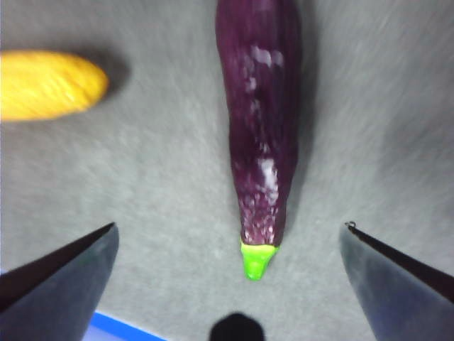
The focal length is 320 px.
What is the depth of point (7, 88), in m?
0.187
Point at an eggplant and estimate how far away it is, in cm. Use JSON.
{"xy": [259, 42], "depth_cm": 15.1}
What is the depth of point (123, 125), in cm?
21.4
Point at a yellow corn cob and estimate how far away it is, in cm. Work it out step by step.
Pixel: (46, 84)
Opposite edges: (54, 52), (54, 118)
Size in the image = 118 - 52 = 66 px
Physical size ≈ 3.9 cm
Depth = focal length · physical size / size in the image = 320 · 3.9 / 66 = 18.9 cm
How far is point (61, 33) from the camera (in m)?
0.219
